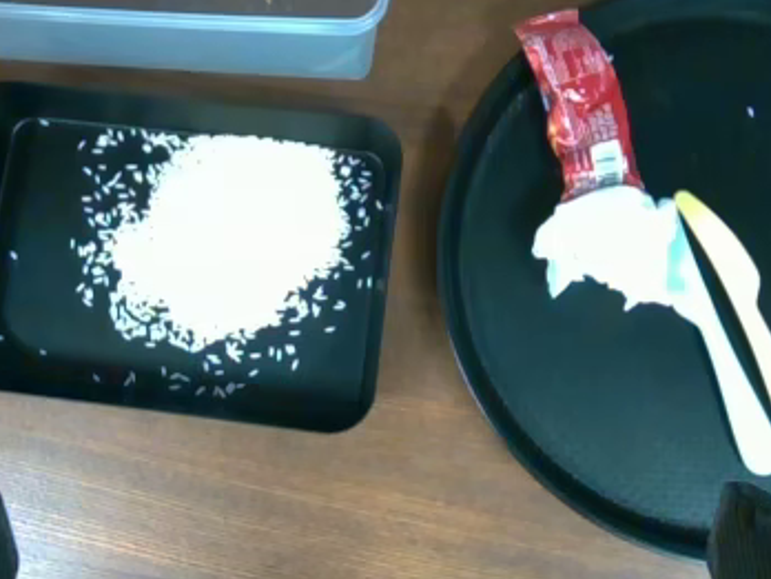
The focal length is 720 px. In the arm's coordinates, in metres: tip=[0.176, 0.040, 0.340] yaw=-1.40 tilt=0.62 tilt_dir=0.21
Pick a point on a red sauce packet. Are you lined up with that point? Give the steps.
Red sauce packet: pixel (590, 127)
Going straight down, the gripper lands at: (382, 419)
Error right in the picture ≈ 0.125 m
Error up in the picture ≈ 0.175 m
Picture right, in the arm's axes = (cos(yaw), sin(yaw)) = (cos(-1.40), sin(-1.40)) = (0.170, -0.985)
Picture up, in the arm's axes = (-sin(yaw), cos(yaw)) = (0.985, 0.170)
Move = error right × picture right + error up × picture up = 0.125 × (0.170, -0.985) + 0.175 × (0.985, 0.170) = (0.194, -0.093) m
New position = tip + move = (0.176, 0.040) + (0.194, -0.093) = (0.370, -0.053) m
Distance to move = √(0.194² + (-0.093)²) = 0.215 m
Lined up (within 0.02 m)? 0.215 ≥ 0.02, so no
